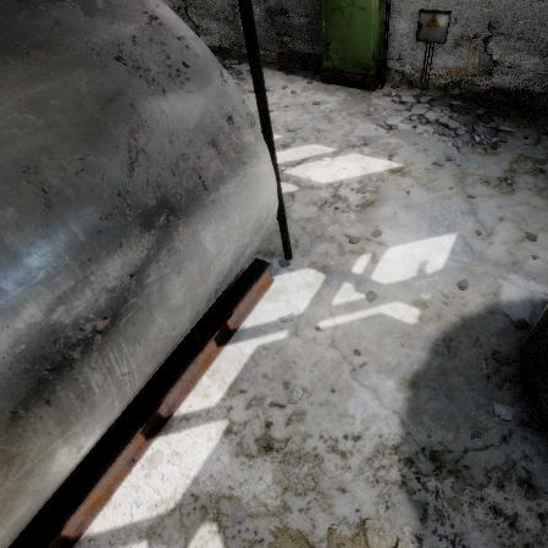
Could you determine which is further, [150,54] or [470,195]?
[470,195]

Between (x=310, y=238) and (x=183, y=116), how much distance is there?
11.0ft

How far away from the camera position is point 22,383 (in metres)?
2.51

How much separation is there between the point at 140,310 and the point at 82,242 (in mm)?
697

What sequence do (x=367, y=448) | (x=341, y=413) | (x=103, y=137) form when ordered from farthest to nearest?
(x=341, y=413), (x=367, y=448), (x=103, y=137)

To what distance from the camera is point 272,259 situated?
5.98 m

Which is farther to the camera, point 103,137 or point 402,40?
point 402,40

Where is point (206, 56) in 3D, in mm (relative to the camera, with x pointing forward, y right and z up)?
(3349, -563, 1864)

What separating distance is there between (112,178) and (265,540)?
3438mm

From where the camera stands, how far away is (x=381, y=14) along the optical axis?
26.1ft

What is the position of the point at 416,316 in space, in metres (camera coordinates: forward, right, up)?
(4.97, 1.87, -0.55)

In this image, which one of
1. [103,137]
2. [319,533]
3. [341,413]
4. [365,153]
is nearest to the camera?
[103,137]

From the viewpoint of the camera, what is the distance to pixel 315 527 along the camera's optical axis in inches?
146

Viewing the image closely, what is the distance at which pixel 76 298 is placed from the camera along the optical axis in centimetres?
268

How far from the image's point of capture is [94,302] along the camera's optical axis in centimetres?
277

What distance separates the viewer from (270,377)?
4749 mm

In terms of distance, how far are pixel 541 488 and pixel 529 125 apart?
6708 millimetres

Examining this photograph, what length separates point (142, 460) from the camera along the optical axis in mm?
4378

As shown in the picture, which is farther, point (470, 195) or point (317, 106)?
point (317, 106)

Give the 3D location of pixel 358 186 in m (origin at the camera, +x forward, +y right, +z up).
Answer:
(6.81, 1.52, 1.57)

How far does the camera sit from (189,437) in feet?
14.6

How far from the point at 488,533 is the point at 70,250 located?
4.18 metres

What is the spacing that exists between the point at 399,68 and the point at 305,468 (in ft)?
28.3
